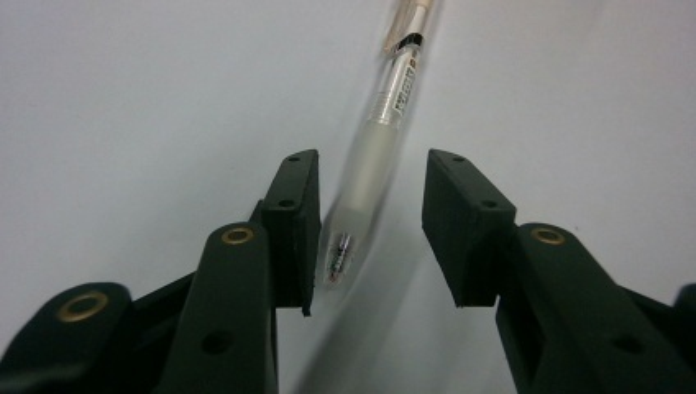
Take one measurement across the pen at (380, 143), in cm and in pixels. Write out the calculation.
Physical size: about 1.4 cm
Endpoints: (358, 136), (396, 148)
Size in the image = sqrt((396 - 358)^2 + (148 - 136)^2) = 40 px
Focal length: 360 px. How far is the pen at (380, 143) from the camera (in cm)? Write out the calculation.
Distance from the camera = focal length * physical size / size in the image = 360 * 1.4 / 40 = 12.6 cm
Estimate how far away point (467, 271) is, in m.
0.07
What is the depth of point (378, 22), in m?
0.15
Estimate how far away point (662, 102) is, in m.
0.14
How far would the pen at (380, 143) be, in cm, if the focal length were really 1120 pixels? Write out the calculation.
Distance from the camera = focal length * physical size / size in the image = 1120 * 1.4 / 40 = 39.2 cm
